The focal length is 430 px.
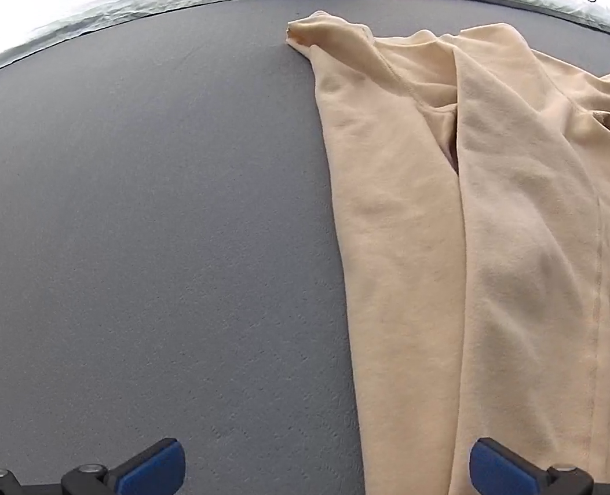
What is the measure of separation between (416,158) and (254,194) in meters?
0.104

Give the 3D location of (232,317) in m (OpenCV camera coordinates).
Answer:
(-0.038, 0.036, 0.223)

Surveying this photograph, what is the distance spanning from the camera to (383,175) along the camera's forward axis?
0.261 meters

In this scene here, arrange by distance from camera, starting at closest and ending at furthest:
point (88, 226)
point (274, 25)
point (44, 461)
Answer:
point (44, 461) < point (88, 226) < point (274, 25)

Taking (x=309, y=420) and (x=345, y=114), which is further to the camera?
(x=345, y=114)

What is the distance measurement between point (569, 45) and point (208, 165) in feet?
1.544

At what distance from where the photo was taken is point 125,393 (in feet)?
0.658

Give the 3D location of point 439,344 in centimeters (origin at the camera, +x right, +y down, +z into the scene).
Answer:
(6.2, 4.3, 18.7)

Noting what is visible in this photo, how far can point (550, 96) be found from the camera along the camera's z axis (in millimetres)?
331

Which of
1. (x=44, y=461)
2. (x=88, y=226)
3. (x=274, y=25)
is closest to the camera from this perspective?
(x=44, y=461)

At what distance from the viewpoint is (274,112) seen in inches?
13.00

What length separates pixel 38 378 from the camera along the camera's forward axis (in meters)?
0.209

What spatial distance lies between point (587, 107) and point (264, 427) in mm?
377

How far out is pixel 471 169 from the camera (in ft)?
0.769

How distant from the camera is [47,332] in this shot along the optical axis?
8.91 inches

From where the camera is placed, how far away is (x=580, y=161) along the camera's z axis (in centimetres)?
26.0

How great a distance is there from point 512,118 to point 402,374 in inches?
7.80

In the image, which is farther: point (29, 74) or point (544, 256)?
point (29, 74)

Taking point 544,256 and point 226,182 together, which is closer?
point 544,256

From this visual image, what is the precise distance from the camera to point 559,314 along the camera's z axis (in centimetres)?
19.4

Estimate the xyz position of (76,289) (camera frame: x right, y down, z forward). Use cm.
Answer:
(-14.3, 2.0, 24.3)

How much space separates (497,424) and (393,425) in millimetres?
45

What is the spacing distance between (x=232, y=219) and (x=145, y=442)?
0.139m
